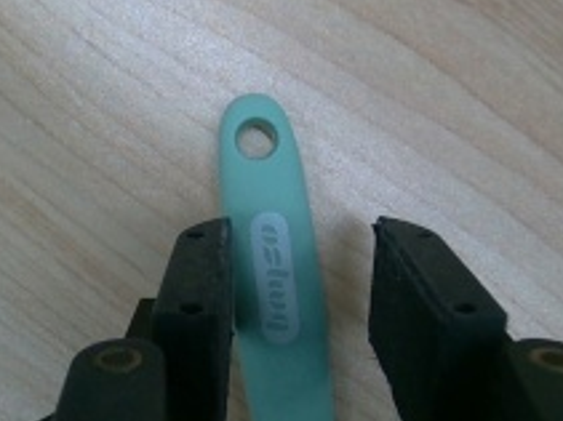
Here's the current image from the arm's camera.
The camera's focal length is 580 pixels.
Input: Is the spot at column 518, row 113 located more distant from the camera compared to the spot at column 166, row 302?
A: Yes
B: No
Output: A
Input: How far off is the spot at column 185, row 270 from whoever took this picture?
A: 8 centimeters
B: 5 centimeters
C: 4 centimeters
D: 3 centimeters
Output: A
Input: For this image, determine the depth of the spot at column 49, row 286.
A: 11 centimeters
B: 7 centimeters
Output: A
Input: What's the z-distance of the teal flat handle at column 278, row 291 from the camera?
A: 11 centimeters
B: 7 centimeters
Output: A
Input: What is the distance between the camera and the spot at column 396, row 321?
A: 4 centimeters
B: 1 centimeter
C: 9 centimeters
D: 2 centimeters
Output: C
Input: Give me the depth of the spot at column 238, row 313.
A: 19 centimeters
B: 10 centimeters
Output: B
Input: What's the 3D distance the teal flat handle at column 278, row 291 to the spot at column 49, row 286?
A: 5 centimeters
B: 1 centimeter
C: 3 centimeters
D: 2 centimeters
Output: A
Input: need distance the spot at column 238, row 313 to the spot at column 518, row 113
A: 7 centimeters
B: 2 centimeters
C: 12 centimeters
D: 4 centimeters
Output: A
